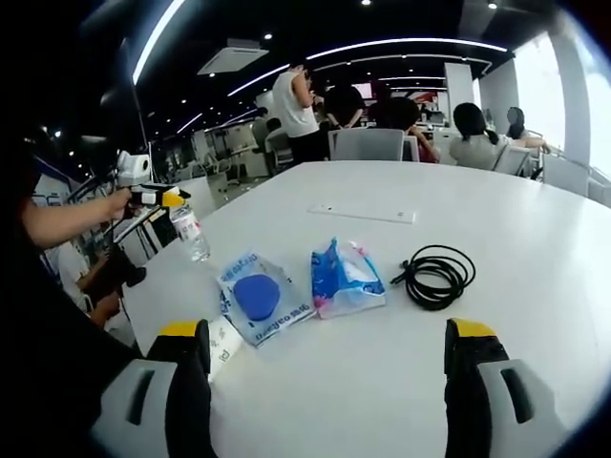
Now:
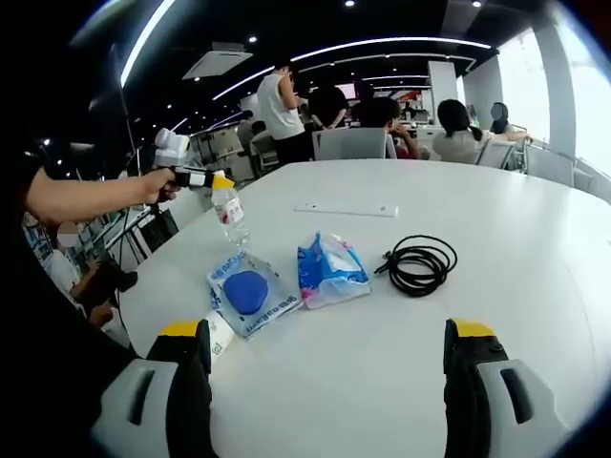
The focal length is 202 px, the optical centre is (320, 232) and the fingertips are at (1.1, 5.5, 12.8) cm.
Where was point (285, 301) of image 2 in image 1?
[298, 309]
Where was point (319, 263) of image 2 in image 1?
[334, 271]
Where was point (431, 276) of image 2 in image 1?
[448, 289]
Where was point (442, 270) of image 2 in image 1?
[459, 283]
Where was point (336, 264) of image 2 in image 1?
[352, 274]
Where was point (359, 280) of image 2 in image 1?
[375, 291]
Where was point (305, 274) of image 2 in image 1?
[319, 281]
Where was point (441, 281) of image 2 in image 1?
[458, 294]
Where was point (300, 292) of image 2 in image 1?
[313, 300]
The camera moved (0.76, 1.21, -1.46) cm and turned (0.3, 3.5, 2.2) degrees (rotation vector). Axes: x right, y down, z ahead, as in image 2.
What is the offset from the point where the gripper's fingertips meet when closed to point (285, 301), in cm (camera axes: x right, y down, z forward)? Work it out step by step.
Same point in image 1: (298, 309)
Lens distortion: too large to triangulate
Estimated depth: about 30.9 cm
Right of the camera: about -5.6 cm
Down from the camera: about 11.0 cm
From the fingertips = (right, down, depth) - fingertips = (-5.6, 11.0, 30.9) - (1.1, 5.5, 12.8) = (-6.7, 5.5, 18.1) cm
Between the fingers? no
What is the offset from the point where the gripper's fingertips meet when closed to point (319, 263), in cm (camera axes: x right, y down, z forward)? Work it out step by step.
Same point in image 1: (334, 271)
Lens distortion: small
Corrected for the turn = (334, 271) rotated by (-0.3, -3.5, -2.2) degrees = (323, 272)
Disparity in y = 272 - 263 = 9 px, too small to triangulate
Estimated depth: about 32.5 cm
Right of the camera: about -0.3 cm
Down from the camera: about 5.1 cm
From the fingertips = (right, down, depth) - fingertips = (-0.3, 5.1, 32.5) - (1.1, 5.5, 12.8) = (-1.4, -0.4, 19.7) cm
Between the fingers? no
